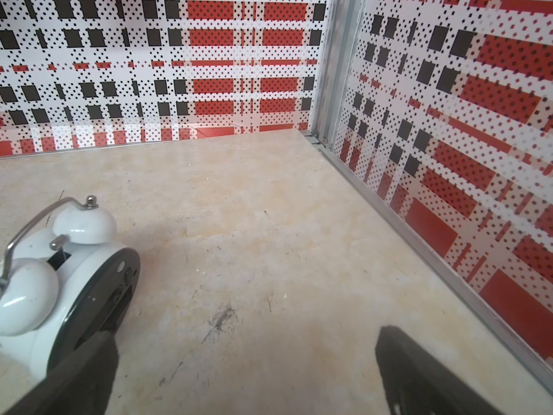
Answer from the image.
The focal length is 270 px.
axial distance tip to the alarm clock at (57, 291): 3.8 cm
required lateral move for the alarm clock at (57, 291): Left
